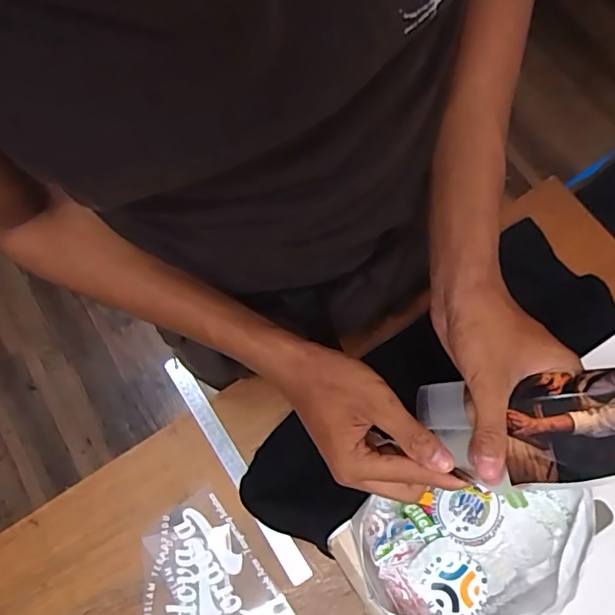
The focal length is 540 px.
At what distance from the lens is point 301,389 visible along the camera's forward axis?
0.364 meters

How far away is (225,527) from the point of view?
0.651m

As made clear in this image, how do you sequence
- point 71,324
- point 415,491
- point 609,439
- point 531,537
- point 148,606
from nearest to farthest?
point 609,439 < point 415,491 < point 531,537 < point 148,606 < point 71,324

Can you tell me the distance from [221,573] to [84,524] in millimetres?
187

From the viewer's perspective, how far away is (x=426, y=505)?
46.1 cm

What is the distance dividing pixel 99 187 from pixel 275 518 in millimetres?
452

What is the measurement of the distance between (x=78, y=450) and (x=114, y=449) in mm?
107

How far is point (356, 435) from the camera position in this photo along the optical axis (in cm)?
35.5

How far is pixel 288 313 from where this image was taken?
1.555ft

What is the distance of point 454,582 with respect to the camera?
0.437 metres

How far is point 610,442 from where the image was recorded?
0.309m

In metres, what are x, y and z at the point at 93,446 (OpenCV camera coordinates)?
(-0.601, 0.395, 1.513)

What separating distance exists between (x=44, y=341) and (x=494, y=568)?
5.120 feet

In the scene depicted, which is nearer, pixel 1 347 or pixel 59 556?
pixel 59 556

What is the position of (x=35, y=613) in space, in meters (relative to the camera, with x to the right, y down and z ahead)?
(-0.329, 0.369, 0.631)

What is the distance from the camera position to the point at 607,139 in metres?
1.716

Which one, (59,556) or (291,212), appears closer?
(291,212)

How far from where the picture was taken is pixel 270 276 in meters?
0.416

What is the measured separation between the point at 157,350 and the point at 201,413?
0.920 m

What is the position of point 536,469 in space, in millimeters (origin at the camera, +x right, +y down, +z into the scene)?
(143, 102, 323)

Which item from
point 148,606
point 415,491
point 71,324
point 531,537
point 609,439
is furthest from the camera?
point 71,324

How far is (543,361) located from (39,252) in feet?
1.245

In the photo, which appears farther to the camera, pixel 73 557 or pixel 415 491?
pixel 73 557
